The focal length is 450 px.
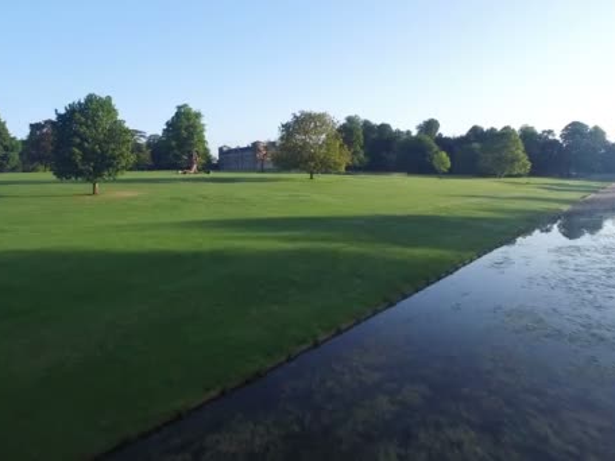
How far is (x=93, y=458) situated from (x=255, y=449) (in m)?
2.56

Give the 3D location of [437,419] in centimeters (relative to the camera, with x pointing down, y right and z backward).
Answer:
(346, 235, -844)

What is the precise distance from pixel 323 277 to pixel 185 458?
34.4ft

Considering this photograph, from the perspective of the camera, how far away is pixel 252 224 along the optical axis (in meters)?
29.2

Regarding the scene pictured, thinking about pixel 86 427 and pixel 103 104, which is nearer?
pixel 86 427

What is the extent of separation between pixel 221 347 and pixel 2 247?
15.7m

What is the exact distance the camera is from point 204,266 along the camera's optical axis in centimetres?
1769

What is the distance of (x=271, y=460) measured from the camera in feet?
23.2

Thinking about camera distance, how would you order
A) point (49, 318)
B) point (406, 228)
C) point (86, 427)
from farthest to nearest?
point (406, 228), point (49, 318), point (86, 427)

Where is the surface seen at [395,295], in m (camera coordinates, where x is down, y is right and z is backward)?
(2.29, 3.05, -16.01)

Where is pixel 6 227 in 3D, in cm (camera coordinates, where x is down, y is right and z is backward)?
(-21, -1877, -2638)

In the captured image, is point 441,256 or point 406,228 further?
point 406,228

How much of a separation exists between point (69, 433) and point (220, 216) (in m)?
26.5

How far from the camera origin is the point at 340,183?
230 feet

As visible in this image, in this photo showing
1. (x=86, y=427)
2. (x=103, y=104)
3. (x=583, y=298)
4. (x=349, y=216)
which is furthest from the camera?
(x=103, y=104)

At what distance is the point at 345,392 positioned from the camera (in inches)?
369

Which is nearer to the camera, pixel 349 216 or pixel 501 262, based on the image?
pixel 501 262

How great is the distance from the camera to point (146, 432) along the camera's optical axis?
7.53m

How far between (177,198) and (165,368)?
3633 cm

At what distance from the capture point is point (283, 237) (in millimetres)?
24372

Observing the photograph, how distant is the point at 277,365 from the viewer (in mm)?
10454

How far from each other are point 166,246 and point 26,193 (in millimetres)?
36786

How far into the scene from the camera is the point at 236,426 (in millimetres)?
8025
